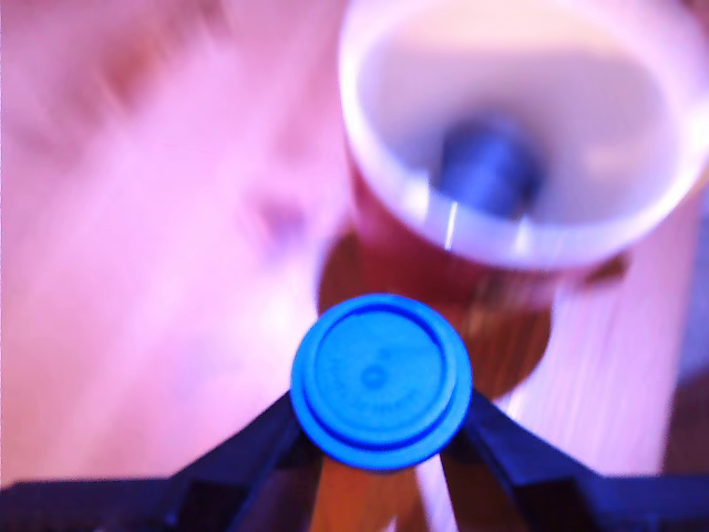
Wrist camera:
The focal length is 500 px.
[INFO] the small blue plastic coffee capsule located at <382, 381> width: 0.032 metres.
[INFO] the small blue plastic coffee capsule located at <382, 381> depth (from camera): 0.088 metres.
